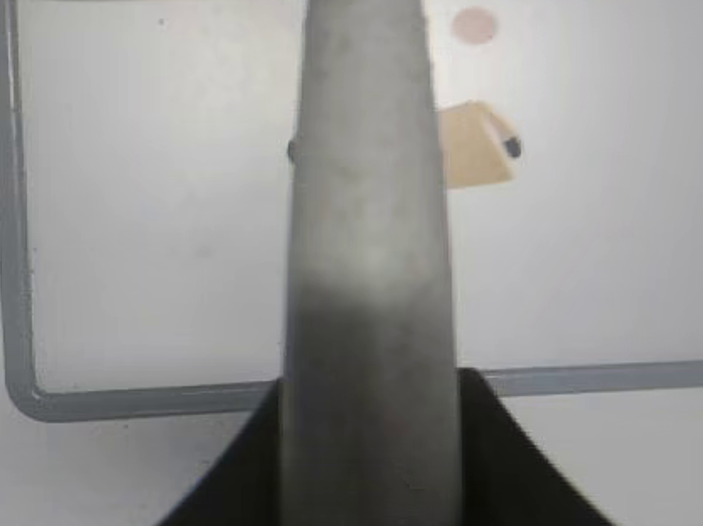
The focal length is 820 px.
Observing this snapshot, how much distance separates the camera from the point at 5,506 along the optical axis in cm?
23.9

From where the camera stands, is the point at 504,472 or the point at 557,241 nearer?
the point at 504,472

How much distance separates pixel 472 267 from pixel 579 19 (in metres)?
0.079

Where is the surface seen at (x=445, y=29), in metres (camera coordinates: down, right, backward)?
(-0.068, 0.027, -0.240)

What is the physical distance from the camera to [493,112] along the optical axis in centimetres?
23.9

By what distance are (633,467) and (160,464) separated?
0.137 m

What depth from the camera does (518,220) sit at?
239 mm

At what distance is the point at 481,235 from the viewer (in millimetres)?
238

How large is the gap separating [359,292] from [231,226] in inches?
6.10

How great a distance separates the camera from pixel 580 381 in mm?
239

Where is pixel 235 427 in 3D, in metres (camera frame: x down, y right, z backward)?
(0.048, -0.034, -0.241)

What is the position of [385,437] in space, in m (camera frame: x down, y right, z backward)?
(0.018, 0.004, -0.086)

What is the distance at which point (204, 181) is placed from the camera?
23.7 cm

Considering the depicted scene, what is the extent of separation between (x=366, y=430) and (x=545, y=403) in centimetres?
16.6

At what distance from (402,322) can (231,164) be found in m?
0.159

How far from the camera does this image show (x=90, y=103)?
237 mm

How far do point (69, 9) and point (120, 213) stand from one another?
2.32 inches

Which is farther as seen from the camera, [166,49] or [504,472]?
[166,49]

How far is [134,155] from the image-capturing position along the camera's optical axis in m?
0.237

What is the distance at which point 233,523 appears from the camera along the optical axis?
8.2 centimetres
